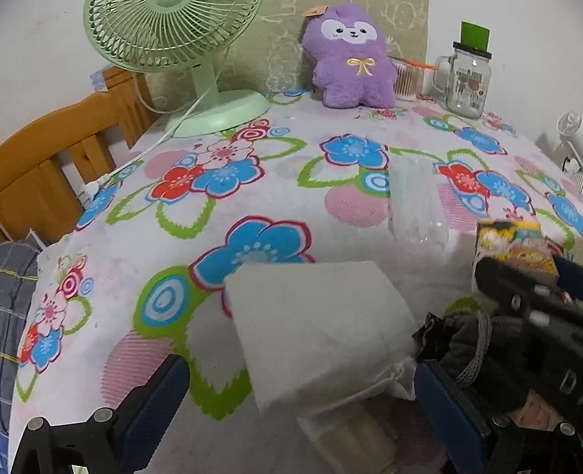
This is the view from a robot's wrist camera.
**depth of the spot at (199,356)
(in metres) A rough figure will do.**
About 0.14 metres from the camera.

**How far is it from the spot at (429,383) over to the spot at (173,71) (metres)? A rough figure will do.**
It's about 0.60 metres.

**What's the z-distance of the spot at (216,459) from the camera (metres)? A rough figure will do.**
0.10 metres, roughly.

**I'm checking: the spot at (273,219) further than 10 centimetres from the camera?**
Yes.

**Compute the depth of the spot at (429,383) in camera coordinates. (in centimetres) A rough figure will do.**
It's 8 centimetres away.

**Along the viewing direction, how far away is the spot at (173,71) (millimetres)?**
Its depth is about 442 millimetres.

